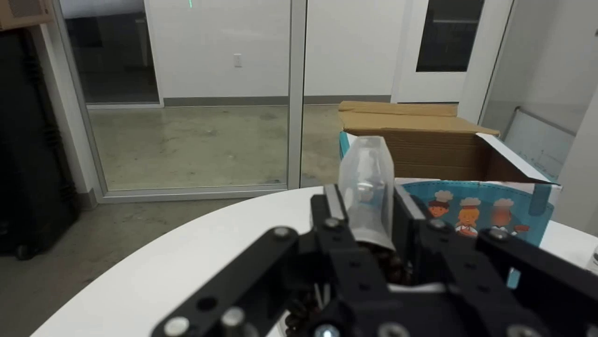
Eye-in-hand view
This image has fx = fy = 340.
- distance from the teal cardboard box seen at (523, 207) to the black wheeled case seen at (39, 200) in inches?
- 66.2 inches
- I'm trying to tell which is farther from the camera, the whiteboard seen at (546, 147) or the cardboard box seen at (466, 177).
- the whiteboard
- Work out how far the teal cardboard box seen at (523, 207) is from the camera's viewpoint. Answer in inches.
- 15.2 inches
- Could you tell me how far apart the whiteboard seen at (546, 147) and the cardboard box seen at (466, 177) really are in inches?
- 36.4 inches
